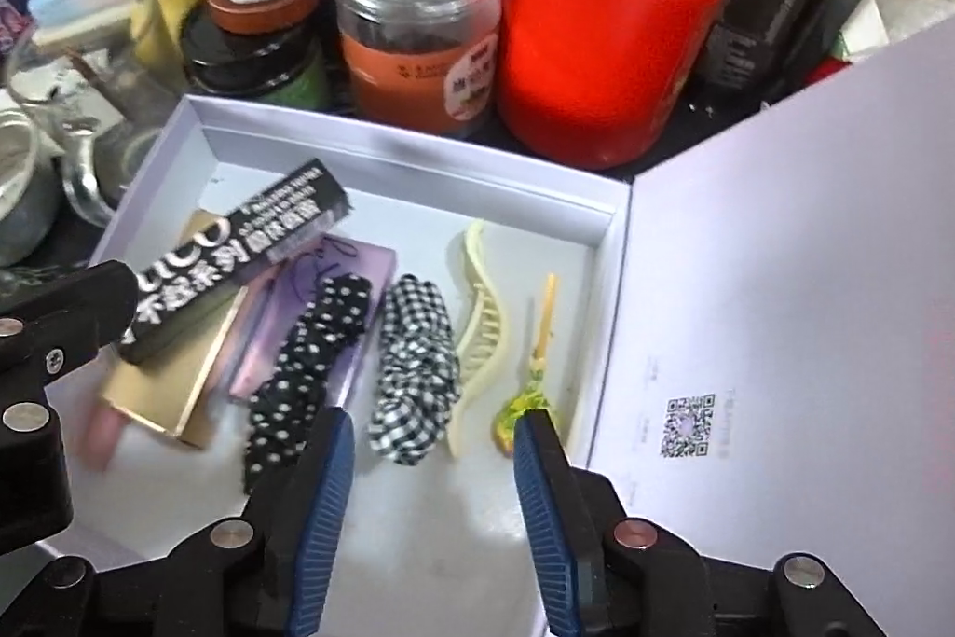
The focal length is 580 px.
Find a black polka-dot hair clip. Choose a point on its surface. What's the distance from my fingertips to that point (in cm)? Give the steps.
Where the fingertips would meet: at (439, 429), depth: about 12.9 cm
Black polka-dot hair clip: at (282, 408), depth: about 21.5 cm
Ahead = object depth - fingertip depth = 21.5 - 12.9 = 8.6 cm
Right of the fingertips: about -6.0 cm
Down from the fingertips: about 1.7 cm
Straight-line distance = sqrt(ahead^2 + right^2 + down^2) = sqrt(8.6^2 + (-6.0)^2 + 1.7^2) = 10.6 cm
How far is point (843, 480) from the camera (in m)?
0.101
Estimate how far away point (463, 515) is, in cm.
23.1
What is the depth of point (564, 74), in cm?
25.2
